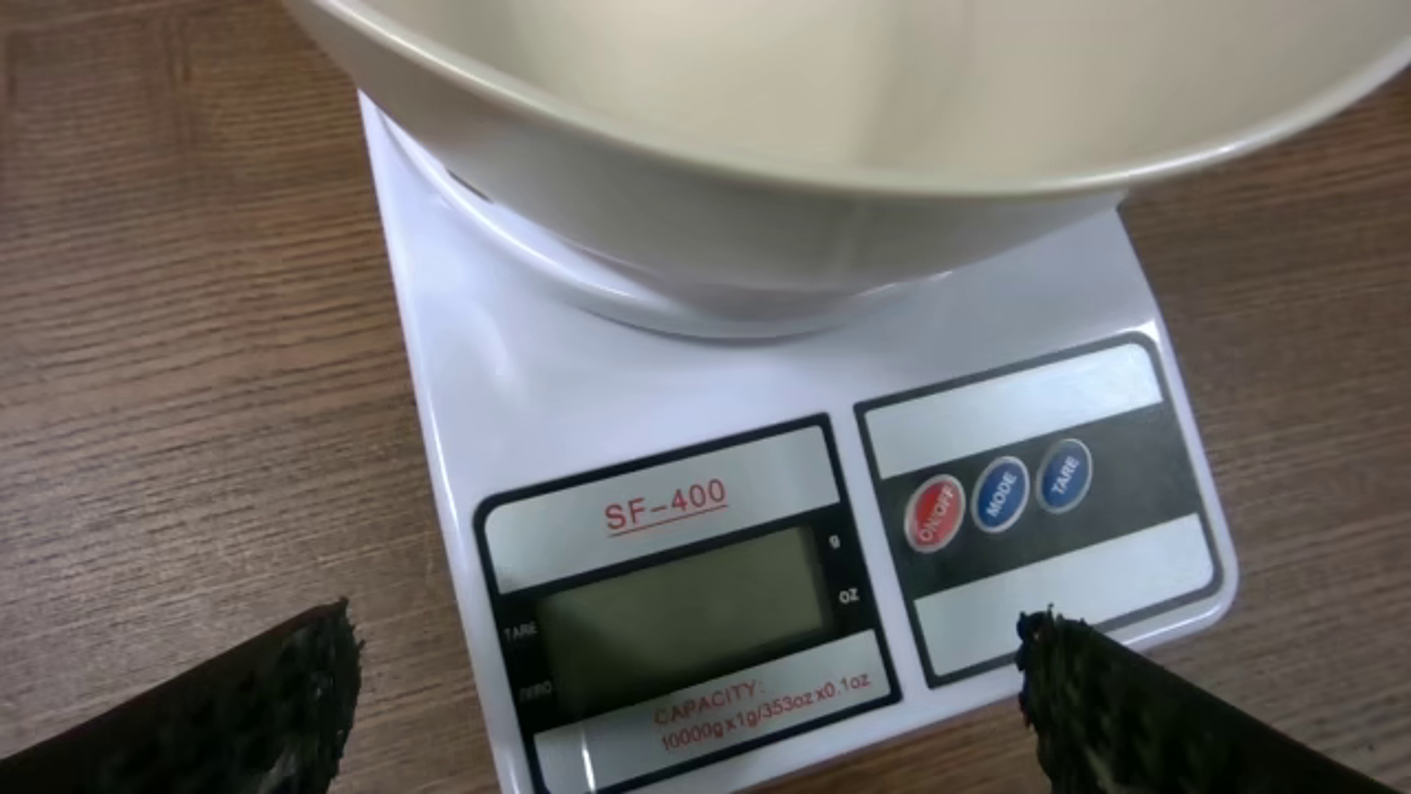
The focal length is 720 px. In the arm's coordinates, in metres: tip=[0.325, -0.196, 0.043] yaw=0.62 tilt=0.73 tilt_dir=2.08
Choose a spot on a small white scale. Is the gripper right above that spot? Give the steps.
Small white scale: pixel (766, 521)
Spot straight below the gripper: (681, 636)
Error right in the picture ≈ 0.015 m
Error up in the picture ≈ 0.020 m
Picture right, in the arm's axes = (cos(yaw), sin(yaw)) = (cos(0.62), sin(0.62)) = (0.814, 0.581)
Picture up, in the arm's axes = (-sin(yaw), cos(yaw)) = (-0.581, 0.814)
Move = error right × picture right + error up × picture up = 0.015 × (0.814, 0.581) + 0.020 × (-0.581, 0.814) = (0.001, 0.025) m
New position = tip + move = (0.325, -0.196) + (0.001, 0.025) = (0.326, -0.171) m
Distance to move = √(0.001² + 0.025²) = 0.025 m
Lined up (within 0.02 m)? 0.025 ≥ 0.02, so no
